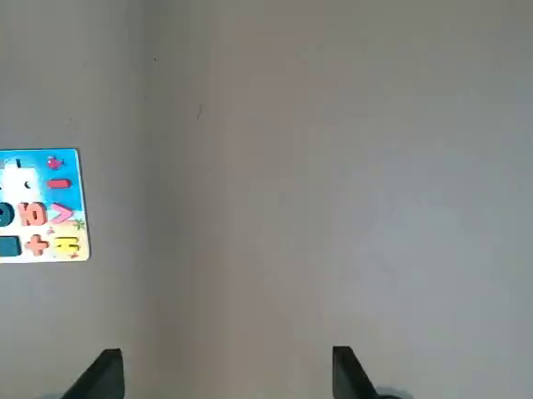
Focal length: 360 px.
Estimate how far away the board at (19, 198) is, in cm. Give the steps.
Physical span ≈ 17.9 cm
Opposite edges: (19, 150), (21, 262)
Span in the image = √((21 - 19)² + (262 - 150)²) = 112 px
Depth = focal length × physical span / span in the image = 360 × 17.9 / 112 = 57.5 cm
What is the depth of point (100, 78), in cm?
52.8
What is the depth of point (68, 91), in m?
0.531
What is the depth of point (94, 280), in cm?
58.9
